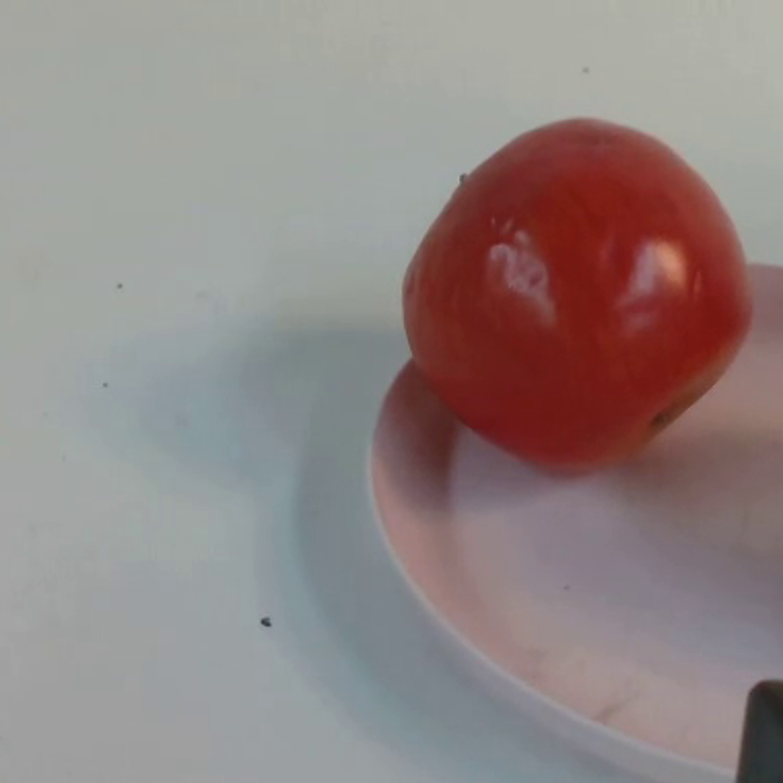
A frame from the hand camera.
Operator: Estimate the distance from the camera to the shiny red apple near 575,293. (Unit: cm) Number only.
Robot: 27.3
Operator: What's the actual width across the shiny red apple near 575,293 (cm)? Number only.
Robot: 7.7
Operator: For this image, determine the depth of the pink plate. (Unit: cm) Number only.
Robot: 29.3
